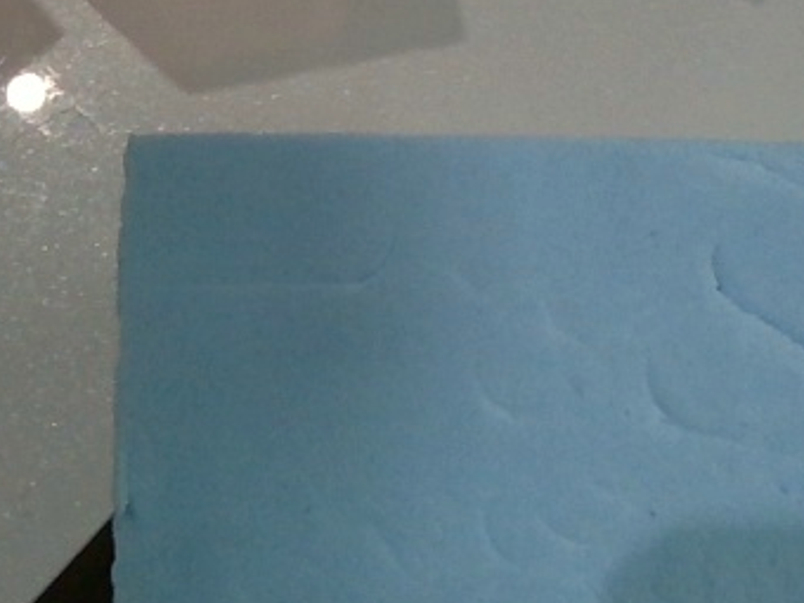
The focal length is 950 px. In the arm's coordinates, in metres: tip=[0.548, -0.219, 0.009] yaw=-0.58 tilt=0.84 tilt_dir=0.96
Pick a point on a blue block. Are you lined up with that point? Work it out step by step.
Blue block: at (552, 452)
Going straight down, the gripper lands at: (468, 410)
Offset right in the image ≈ -0.001 m
Offset up in the image ≈ -0.006 m
Image right, in the arm's axes = (cos(yaw), sin(yaw)) = (cos(-0.58), sin(-0.58)) = (0.836, -0.548)
Image up, in the arm's axes = (-sin(yaw), cos(yaw)) = (0.548, 0.836)
Move = offset right × image right + offset up × image up = -0.001 × (0.836, -0.548) + (-0.006) × (0.548, 0.836) = (-0.004, -0.004) m
Target = tip + move = (0.548, -0.219) + (-0.004, -0.004) = (0.544, -0.223) m
Length of the move = √((-0.004)² + (-0.004)²) = 0.006 m
Lined up (within 0.02 m)? 0.006 < 0.02, so yes
